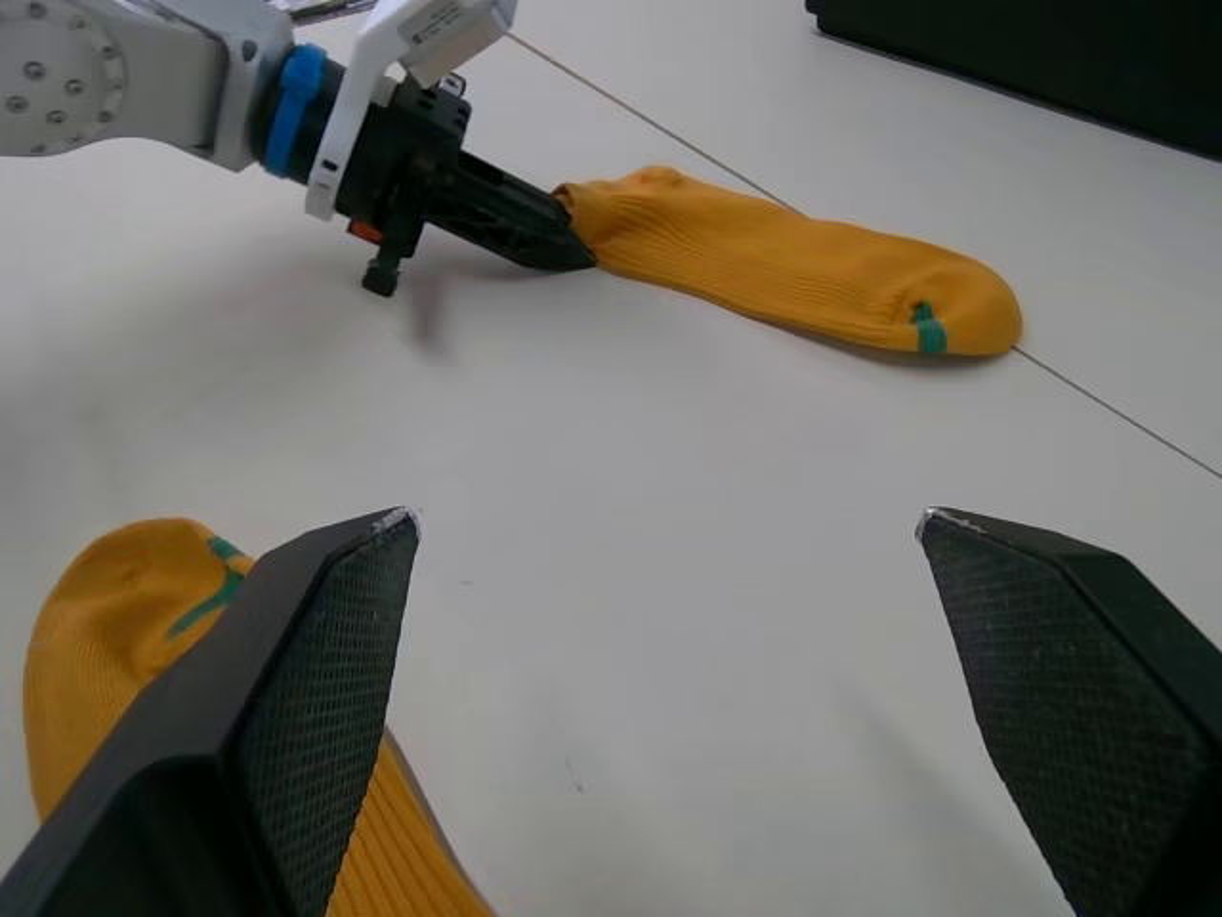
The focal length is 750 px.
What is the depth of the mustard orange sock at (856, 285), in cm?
31.1
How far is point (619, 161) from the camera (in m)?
0.394
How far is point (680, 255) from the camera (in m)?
0.328
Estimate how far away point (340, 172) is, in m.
0.278
